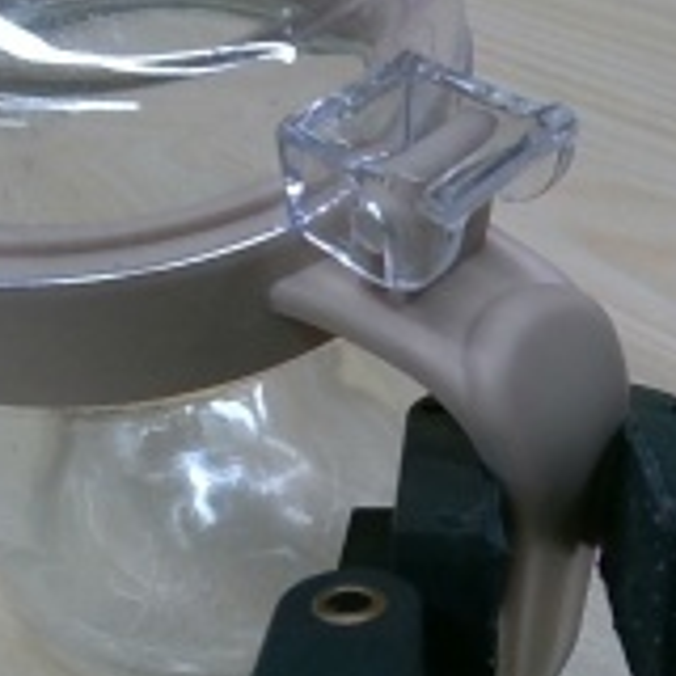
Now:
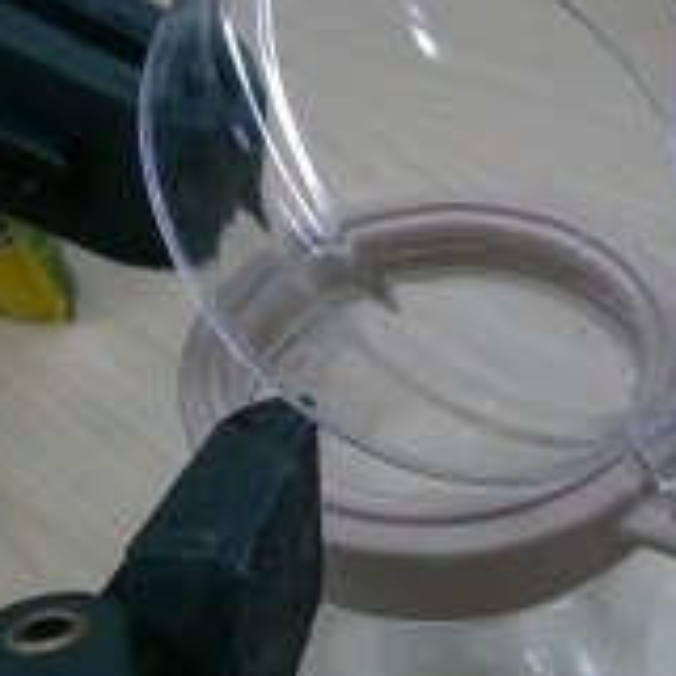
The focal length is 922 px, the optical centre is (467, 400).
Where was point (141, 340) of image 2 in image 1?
out of view
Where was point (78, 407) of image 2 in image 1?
out of view
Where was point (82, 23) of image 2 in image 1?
out of view
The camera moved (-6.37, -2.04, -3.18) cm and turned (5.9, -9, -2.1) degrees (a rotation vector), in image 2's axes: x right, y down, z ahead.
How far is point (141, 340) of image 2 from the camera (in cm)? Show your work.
Match in image 1: out of view, so can't triangulate
Depth by eye: about 28.5 cm
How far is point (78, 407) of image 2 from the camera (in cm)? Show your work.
Match in image 1: out of view, so can't triangulate
Depth by eye: about 26.6 cm
